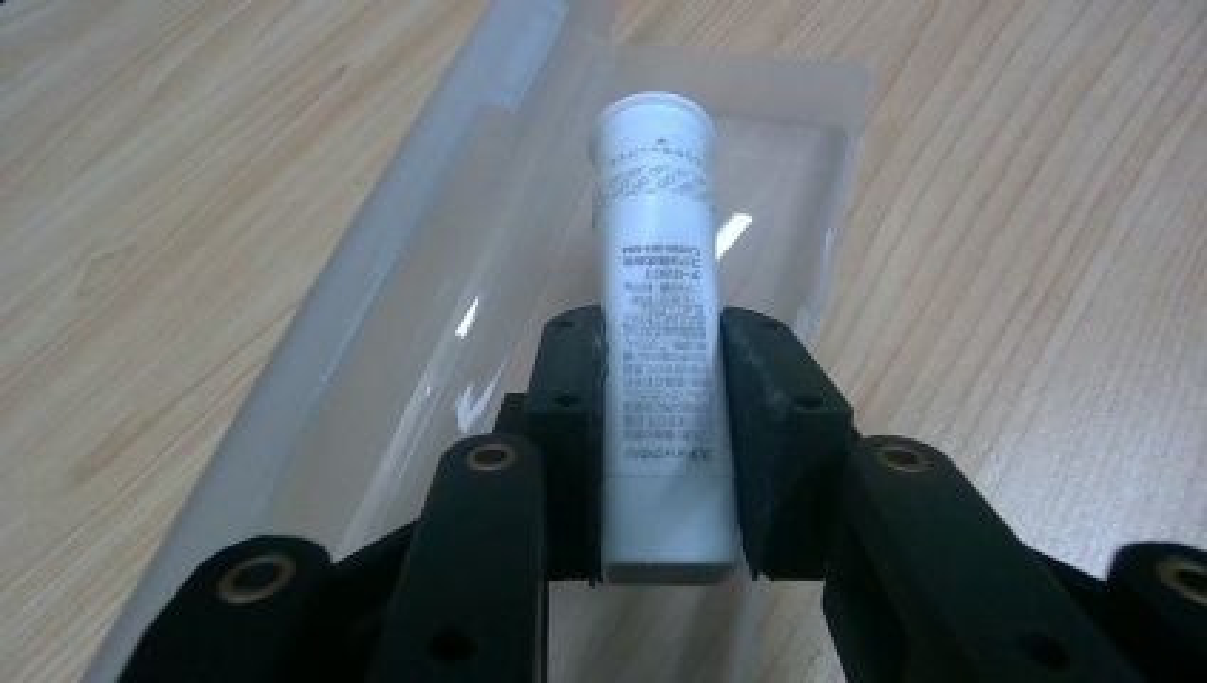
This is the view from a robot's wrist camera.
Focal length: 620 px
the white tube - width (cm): 1.7
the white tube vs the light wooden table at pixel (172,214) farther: light wooden table
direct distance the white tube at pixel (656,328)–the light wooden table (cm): 18.1
